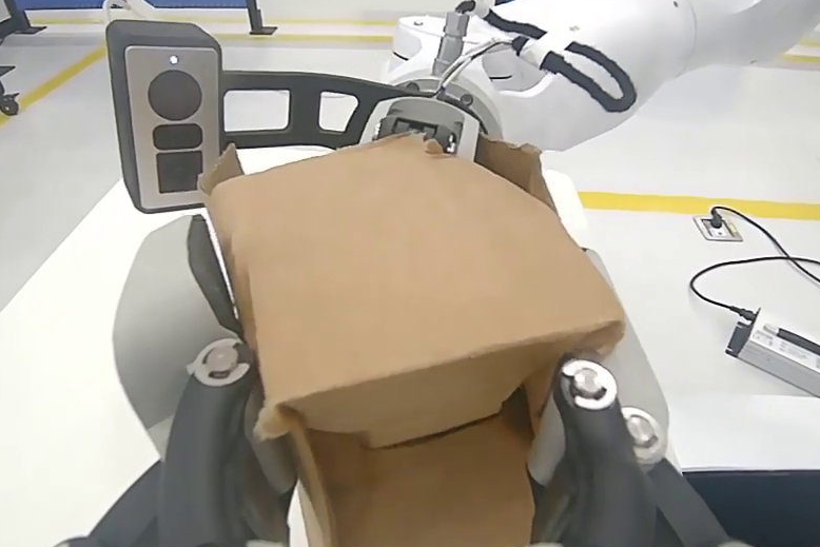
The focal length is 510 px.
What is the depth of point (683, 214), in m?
1.655
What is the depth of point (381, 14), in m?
2.965
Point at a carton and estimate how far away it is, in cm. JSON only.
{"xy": [411, 293], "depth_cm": 10.0}
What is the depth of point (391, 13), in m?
2.952
